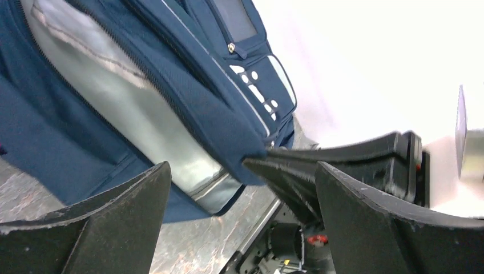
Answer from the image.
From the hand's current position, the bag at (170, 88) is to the left.
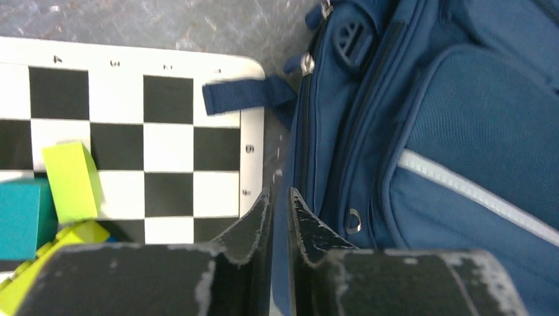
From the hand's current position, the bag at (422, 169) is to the right.
